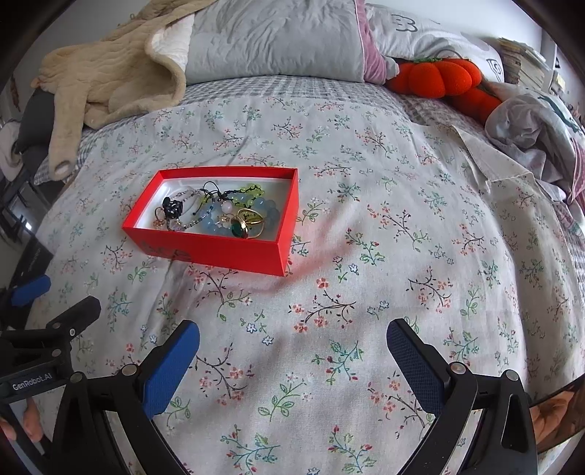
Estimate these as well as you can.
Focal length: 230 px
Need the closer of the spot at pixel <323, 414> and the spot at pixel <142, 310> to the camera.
The spot at pixel <323, 414>.
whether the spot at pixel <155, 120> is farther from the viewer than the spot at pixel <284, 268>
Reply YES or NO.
YES.
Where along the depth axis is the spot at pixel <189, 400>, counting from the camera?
0.148m.
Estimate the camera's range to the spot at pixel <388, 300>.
0.199m.
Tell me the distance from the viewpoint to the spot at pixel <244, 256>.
0.191m.
